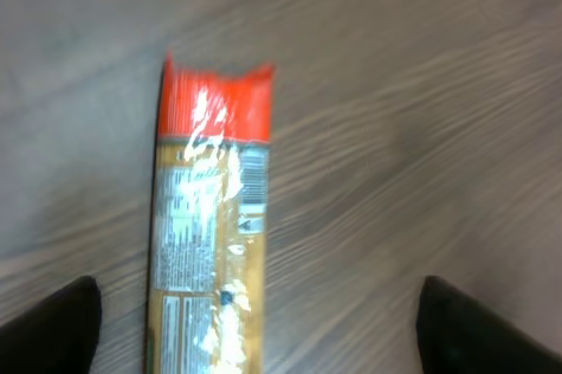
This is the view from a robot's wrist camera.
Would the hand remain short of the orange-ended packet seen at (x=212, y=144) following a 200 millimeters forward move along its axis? no
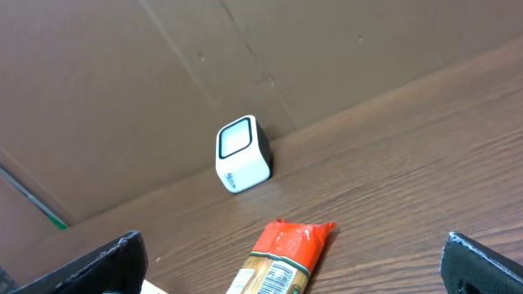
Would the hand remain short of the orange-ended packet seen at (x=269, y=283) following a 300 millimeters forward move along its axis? no
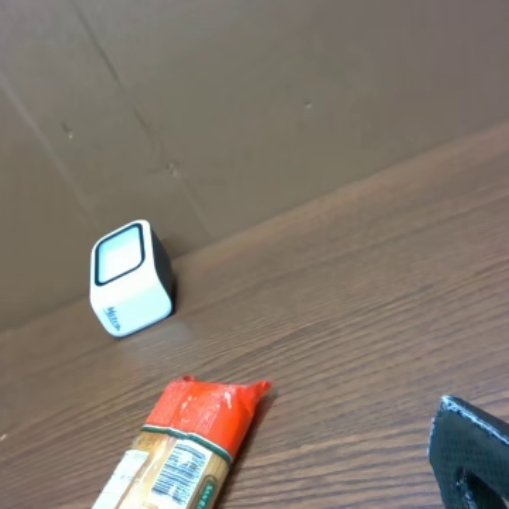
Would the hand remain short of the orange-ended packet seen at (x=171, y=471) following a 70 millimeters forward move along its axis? yes
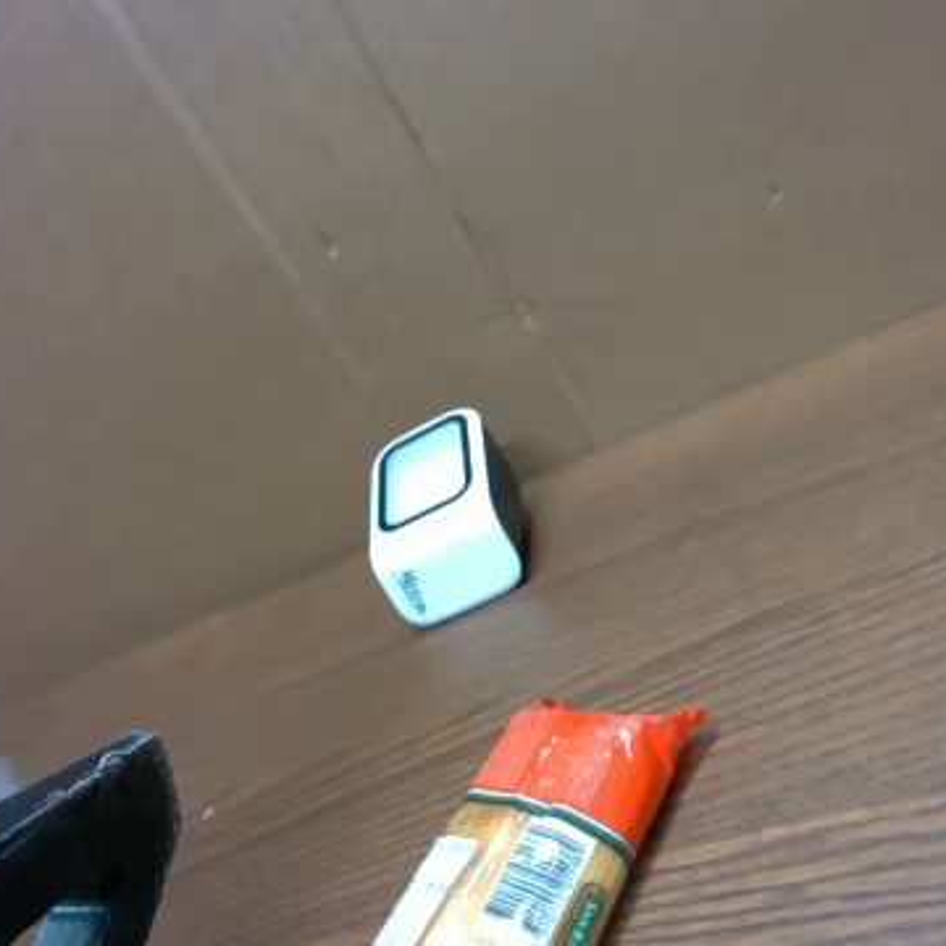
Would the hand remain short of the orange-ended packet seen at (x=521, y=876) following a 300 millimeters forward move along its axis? no
